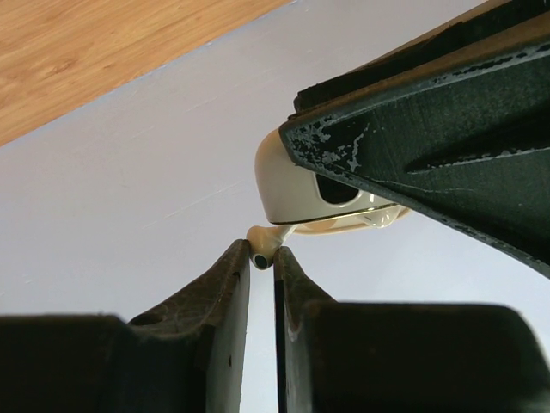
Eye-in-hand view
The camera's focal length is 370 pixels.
Measured from the camera, the farther of point x=161, y=278 and point x=304, y=171 is point x=161, y=278.
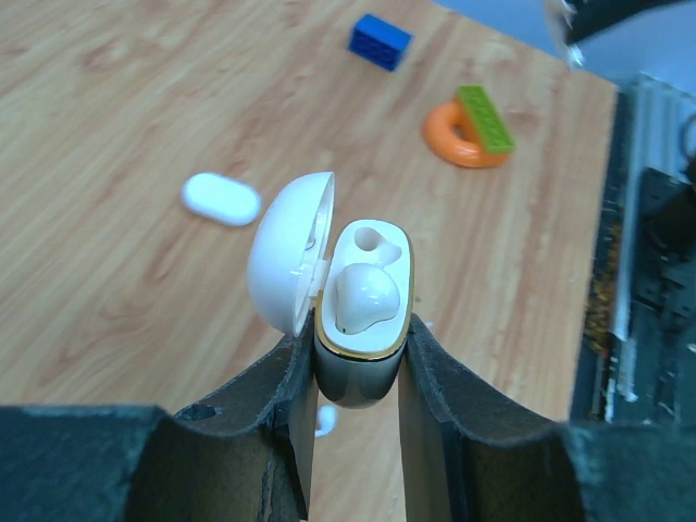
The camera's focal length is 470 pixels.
Measured from the camera, the farther of point x=282, y=33 and point x=286, y=251 is point x=282, y=33.
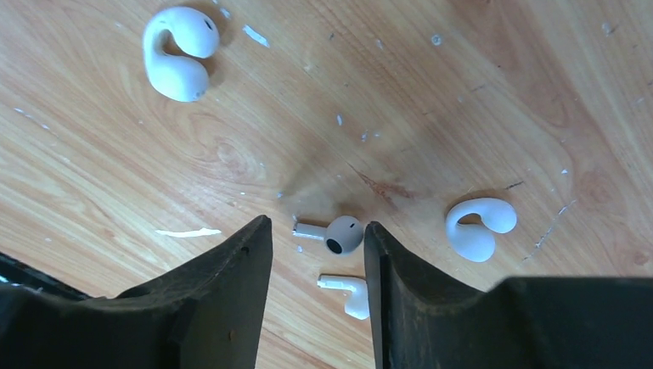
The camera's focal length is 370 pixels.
Measured from the camera, the farther of point x=154, y=237 and point x=211, y=343 is point x=154, y=237.
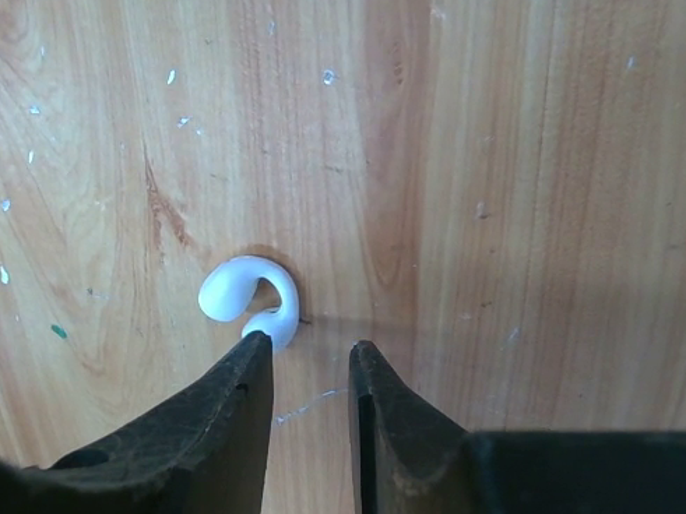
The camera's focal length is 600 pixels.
Measured from the camera, the farther of point x=528, y=238 and point x=134, y=154 is point x=134, y=154.
